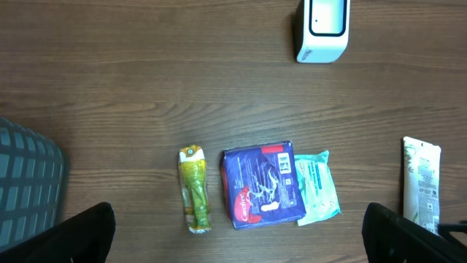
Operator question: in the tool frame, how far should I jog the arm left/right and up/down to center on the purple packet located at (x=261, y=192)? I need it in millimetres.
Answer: 42 mm right / 179 mm down
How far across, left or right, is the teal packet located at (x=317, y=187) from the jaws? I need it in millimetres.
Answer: 144 mm right
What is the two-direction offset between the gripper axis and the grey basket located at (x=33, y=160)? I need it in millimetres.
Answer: 265 mm left / 97 mm down
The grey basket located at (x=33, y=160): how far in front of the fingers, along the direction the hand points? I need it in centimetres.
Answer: about 18.9 cm
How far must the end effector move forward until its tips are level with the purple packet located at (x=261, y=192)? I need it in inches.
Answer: about 8.9 in
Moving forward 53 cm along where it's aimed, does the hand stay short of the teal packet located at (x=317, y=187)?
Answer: no
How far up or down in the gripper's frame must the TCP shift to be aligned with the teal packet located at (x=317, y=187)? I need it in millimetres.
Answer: 197 mm down
